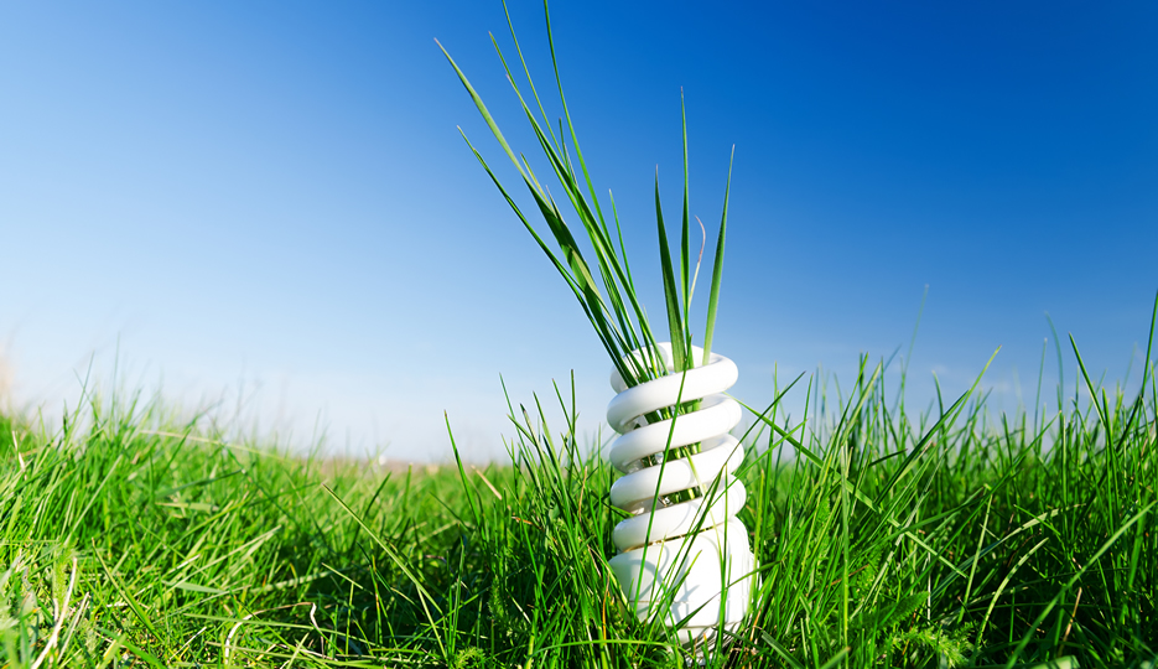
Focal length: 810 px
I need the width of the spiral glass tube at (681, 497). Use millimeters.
45 mm.
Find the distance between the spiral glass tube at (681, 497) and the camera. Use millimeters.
283 mm.
